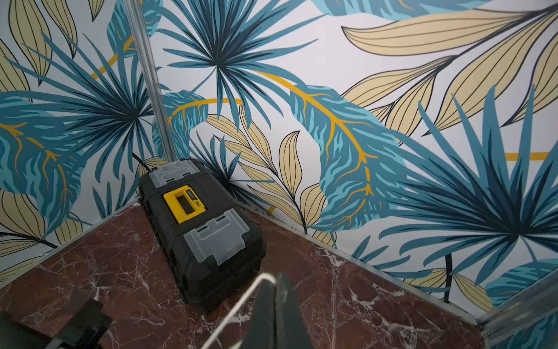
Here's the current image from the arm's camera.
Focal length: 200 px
Which one's nearer, the spot at column 220, row 104 or the black toolbox at column 196, row 230?
[A] the black toolbox at column 196, row 230
[B] the spot at column 220, row 104
A
Work out which of the spot at column 175, row 179 and the spot at column 489, row 93 is closer to the camera.
[A] the spot at column 489, row 93
[B] the spot at column 175, row 179
A
how far away is the spot at column 62, row 207 from the camera in this shot
[A] 95 millimeters
[B] 330 millimeters
[C] 177 millimeters
[D] 615 millimeters
D
Tell me how far into the scene the spot at column 291, row 222 sits, measured from the camera.
[A] 737 millimeters
[B] 1582 millimeters
A
I need the actual distance from the black toolbox at column 196, row 230 to the spot at column 264, row 91, not the on-screen one.
[A] 384 millimeters
[B] 556 millimeters
A
